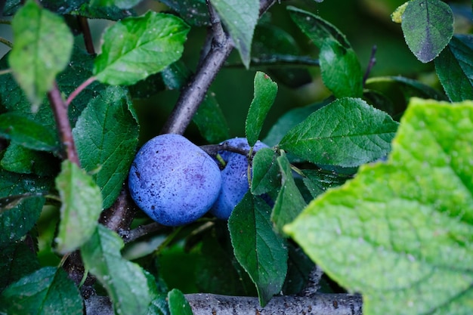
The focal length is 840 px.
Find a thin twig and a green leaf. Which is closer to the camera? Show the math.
Thin twig: at (199, 83), depth ≈ 34.3 cm
Green leaf: at (107, 140), depth ≈ 29.8 cm
Compare the depths: 29.8 < 34.3
Closer: green leaf
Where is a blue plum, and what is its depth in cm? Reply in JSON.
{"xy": [174, 180], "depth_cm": 30.7}
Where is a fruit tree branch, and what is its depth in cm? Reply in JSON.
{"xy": [63, 124], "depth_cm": 25.0}
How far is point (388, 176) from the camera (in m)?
0.234
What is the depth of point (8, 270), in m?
0.312
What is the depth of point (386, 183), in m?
0.234
